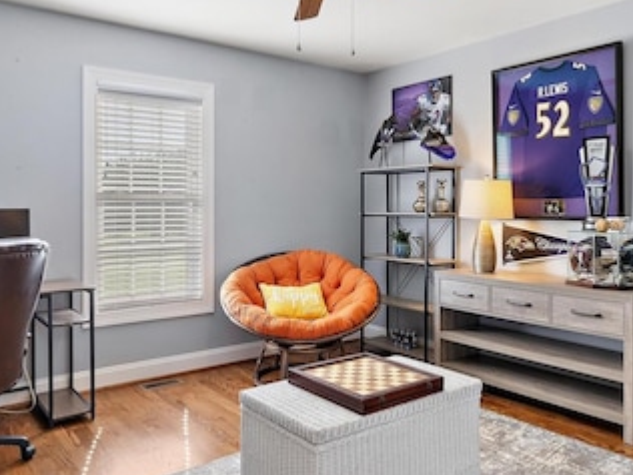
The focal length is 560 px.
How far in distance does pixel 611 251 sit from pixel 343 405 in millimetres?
2028

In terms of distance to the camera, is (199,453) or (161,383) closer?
(199,453)

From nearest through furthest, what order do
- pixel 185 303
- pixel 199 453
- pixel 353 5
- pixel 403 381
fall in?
pixel 403 381
pixel 199 453
pixel 353 5
pixel 185 303

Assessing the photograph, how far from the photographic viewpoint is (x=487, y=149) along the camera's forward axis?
13.8ft

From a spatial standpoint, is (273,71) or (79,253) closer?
(79,253)

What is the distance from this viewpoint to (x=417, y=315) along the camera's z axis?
193 inches

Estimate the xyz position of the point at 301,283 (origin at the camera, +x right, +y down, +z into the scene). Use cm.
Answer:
(-13, 37, 452)

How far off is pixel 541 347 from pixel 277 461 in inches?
84.9

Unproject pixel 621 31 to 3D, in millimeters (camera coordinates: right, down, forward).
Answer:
(1871, -1271, 3411)

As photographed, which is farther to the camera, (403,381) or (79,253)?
(79,253)

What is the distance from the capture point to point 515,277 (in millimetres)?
3654

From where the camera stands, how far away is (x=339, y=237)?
516cm

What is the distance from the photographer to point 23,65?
345 cm

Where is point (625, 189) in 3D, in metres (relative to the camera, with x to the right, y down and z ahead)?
(1.89, -0.30, 3.43)

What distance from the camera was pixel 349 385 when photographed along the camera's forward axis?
7.11 feet

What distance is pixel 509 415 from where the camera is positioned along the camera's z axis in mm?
3407

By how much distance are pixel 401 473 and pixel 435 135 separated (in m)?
2.91

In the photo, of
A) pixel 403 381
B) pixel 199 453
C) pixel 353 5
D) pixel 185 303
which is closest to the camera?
pixel 403 381

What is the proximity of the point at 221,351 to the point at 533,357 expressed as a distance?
2.30 meters

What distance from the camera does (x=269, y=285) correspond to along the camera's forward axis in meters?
4.30

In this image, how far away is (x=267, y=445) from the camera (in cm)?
210

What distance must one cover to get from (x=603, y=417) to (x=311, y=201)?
9.02 ft

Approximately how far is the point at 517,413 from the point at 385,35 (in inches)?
107
